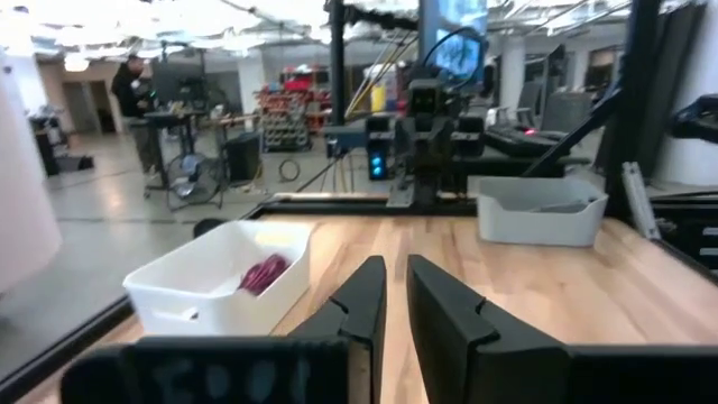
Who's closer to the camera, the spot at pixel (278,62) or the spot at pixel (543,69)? The spot at pixel (543,69)
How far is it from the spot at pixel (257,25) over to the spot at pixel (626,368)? Approx. 4.2 metres
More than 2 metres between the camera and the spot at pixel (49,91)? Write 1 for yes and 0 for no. 1
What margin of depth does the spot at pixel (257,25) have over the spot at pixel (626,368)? Approx. 3.6 metres
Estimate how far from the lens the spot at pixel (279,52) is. Approx. 3.7 metres
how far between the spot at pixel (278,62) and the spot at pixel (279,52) Approx. 0.1 metres
